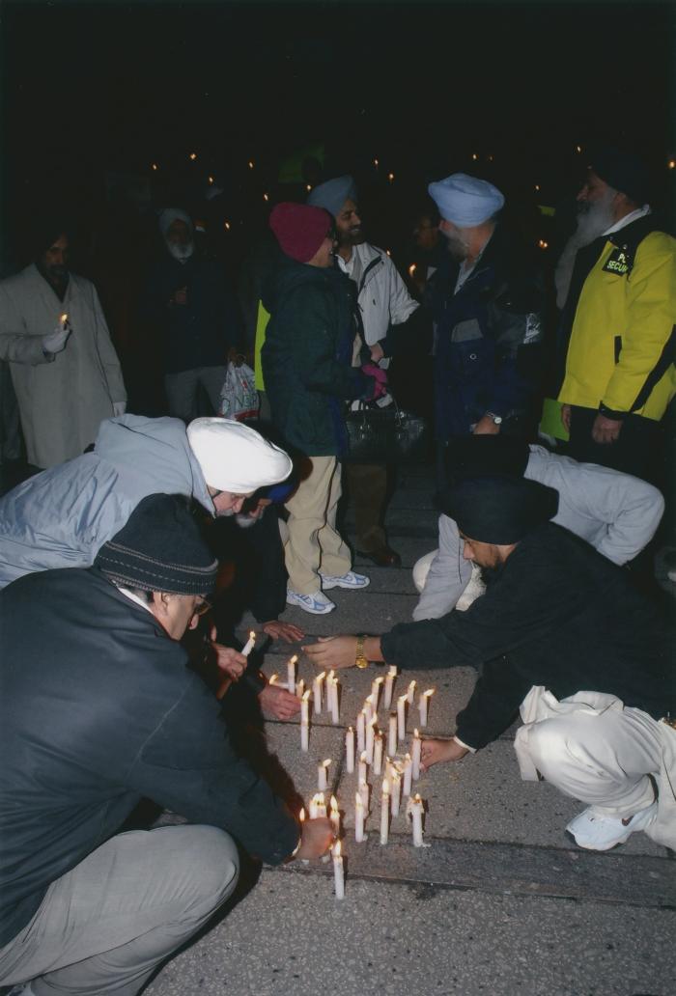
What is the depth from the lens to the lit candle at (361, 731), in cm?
338.3
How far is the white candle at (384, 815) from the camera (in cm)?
291.2
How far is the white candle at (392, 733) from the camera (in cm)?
339.5
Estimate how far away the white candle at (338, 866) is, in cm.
260.8
